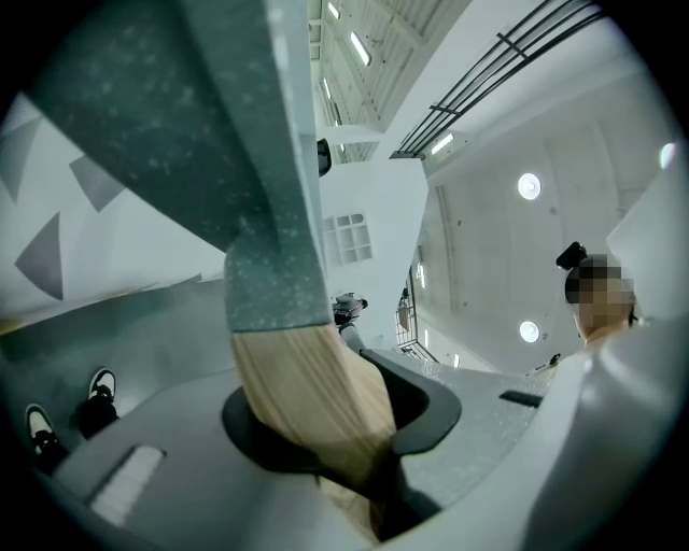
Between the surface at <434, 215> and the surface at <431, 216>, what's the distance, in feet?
0.5 feet.

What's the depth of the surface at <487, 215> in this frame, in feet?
10.8 feet.

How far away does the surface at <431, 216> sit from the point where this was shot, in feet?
17.8 feet.

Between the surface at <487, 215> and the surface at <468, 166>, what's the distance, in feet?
4.6 feet.

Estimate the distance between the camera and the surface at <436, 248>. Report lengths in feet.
18.2 feet.

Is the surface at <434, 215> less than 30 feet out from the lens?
Yes.

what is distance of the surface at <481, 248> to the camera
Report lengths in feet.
12.2 feet.

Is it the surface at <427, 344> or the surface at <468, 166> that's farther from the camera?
The surface at <427, 344>.

